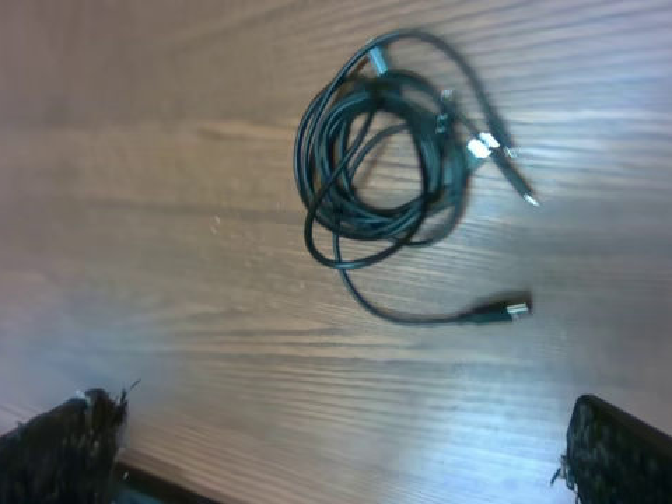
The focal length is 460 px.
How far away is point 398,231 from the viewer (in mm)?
323

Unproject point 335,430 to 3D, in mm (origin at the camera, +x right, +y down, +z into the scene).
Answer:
(0, 150, 382)

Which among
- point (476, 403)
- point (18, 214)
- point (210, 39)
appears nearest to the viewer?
point (476, 403)

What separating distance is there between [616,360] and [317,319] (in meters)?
0.214

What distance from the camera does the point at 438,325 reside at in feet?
1.074

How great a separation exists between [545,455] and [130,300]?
0.400 metres

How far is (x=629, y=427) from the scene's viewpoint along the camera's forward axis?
7.5cm

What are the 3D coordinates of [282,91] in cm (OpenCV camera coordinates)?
(-4.2, -12.6, 35.6)

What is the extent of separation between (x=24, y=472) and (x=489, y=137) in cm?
28.8

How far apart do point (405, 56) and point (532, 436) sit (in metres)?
0.276

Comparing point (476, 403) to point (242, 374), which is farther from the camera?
point (242, 374)

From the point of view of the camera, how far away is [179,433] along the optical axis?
0.467 metres

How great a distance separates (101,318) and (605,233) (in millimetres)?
480

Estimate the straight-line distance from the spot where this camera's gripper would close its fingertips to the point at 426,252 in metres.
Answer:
0.240

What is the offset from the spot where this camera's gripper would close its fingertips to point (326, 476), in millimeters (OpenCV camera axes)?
(-10, 160, 298)

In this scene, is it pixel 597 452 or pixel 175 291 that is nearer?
pixel 597 452

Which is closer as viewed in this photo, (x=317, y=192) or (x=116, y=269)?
(x=317, y=192)

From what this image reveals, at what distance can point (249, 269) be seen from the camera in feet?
1.299

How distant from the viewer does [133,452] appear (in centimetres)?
50.6

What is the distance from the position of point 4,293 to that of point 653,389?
0.676 meters

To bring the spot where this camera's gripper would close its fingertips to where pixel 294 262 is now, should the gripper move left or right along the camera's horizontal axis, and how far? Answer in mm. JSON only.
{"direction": "left", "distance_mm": 36}

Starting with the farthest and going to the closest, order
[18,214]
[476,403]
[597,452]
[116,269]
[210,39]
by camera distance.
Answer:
1. [18,214]
2. [116,269]
3. [210,39]
4. [476,403]
5. [597,452]

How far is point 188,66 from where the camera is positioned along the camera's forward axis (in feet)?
1.293

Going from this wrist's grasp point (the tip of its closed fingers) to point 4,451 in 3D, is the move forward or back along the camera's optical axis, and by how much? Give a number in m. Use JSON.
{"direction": "back", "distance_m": 0.026}

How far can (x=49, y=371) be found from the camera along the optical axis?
0.553m

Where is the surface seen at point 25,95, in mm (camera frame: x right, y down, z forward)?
(-335, -169, 497)

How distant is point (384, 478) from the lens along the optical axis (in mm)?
367
